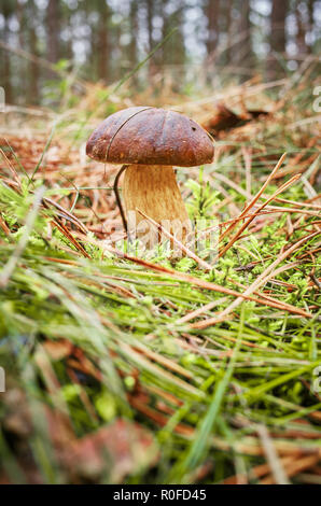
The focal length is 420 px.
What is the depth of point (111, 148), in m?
0.24
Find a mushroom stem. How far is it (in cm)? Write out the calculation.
Location: (155, 198)
Edges: (129, 165), (184, 237)
Size in pixels = sqrt((184 - 129)^2 + (237 - 165)^2) = 91 px
Real size: about 6.1 cm
Depth = focal length * real size / size in pixels = 420 * 6.1 / 91 = 28.2 cm
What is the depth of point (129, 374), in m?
0.15
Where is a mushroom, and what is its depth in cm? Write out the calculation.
Location: (151, 160)
Edges: (133, 108), (180, 238)
Size in pixels = sqrt((180 - 133)^2 + (238 - 108)^2) = 138 px
Real size: about 8.1 cm
Depth = focal length * real size / size in pixels = 420 * 8.1 / 138 = 24.7 cm
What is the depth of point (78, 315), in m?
0.16
